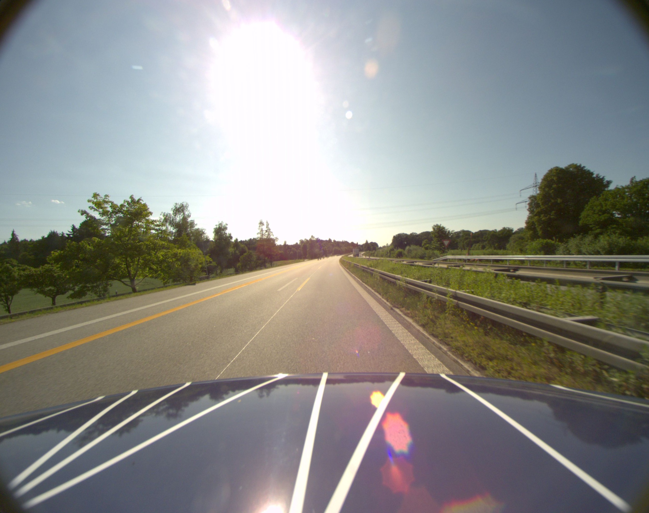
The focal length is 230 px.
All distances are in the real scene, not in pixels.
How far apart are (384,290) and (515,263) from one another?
2039 cm

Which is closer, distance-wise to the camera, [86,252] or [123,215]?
[86,252]

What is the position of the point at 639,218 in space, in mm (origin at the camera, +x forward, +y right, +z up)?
(46112, 63507, 8179)

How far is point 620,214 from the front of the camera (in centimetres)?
4947

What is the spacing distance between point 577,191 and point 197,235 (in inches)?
3831

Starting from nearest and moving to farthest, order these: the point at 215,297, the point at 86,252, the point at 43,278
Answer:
the point at 215,297 < the point at 86,252 < the point at 43,278

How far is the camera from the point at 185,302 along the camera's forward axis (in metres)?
8.86

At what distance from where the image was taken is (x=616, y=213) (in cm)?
4975

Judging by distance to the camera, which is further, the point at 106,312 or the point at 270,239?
the point at 270,239

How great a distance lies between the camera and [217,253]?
58987mm

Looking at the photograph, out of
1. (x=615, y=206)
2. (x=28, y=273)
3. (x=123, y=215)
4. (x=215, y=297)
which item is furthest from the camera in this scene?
(x=615, y=206)

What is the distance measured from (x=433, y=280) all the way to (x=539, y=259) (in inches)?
630

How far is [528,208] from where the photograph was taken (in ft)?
233

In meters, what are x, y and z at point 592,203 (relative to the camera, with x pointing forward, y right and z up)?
(52.52, 61.45, 12.86)

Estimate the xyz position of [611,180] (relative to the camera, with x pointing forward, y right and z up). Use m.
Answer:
(61.45, 77.10, 21.07)

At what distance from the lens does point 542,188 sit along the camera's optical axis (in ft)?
218

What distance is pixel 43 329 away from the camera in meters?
5.78

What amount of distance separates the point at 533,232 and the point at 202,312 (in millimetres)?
91480

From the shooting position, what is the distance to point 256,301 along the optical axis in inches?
331

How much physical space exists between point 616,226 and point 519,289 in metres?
73.7

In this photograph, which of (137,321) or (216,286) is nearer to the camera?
(137,321)

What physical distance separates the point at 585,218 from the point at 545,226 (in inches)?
686

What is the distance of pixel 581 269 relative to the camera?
14.0 m
